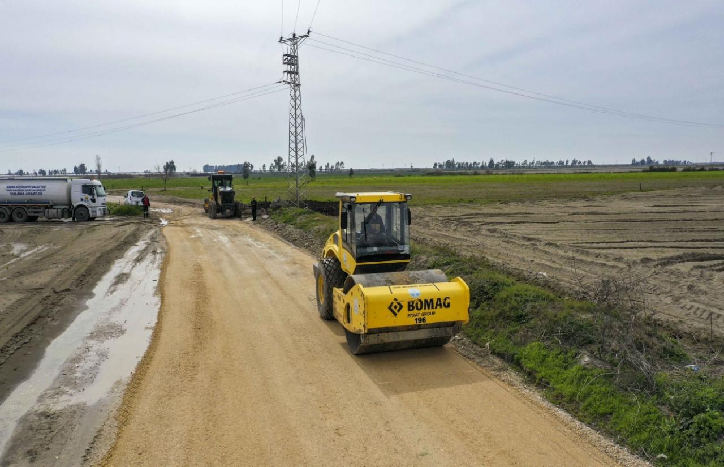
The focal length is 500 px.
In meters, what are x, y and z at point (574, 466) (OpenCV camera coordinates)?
(2.47, 2.71, 5.82)

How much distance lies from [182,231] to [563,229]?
20339mm

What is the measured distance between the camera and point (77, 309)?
42.0 feet

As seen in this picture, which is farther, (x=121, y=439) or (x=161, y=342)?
(x=161, y=342)

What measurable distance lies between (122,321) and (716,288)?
50.1 ft

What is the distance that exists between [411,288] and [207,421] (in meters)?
3.82

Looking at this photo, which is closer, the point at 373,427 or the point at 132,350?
the point at 373,427

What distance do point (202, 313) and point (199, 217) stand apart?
2672 centimetres

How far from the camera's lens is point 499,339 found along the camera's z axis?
949cm

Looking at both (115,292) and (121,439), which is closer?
(121,439)

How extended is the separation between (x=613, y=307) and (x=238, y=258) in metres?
13.6

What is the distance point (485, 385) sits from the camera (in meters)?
7.98

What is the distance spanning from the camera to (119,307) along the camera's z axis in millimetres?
12992

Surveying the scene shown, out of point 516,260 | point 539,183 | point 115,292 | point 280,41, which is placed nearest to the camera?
point 115,292

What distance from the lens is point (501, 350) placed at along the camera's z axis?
912cm

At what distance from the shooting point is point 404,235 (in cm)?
1025

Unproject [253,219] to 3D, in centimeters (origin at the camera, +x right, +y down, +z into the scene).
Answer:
(-731, -95, 3353)

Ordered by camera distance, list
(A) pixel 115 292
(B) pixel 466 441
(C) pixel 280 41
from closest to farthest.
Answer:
(B) pixel 466 441, (A) pixel 115 292, (C) pixel 280 41

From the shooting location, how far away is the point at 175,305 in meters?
12.8

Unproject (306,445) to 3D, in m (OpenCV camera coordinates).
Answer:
(-0.69, 2.67, 6.28)

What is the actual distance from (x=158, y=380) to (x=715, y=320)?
1115 centimetres

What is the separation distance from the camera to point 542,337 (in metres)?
9.07

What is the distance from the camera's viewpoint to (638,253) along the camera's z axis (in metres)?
18.5
